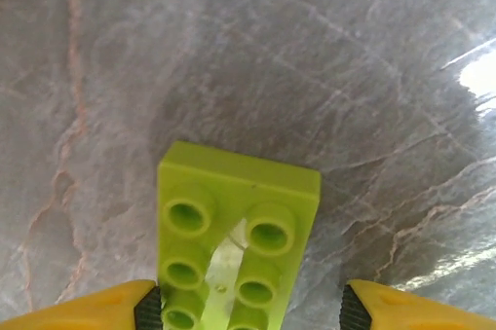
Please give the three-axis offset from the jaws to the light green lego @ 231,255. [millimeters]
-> Left: 4 mm / up: 17 mm / back: 5 mm.
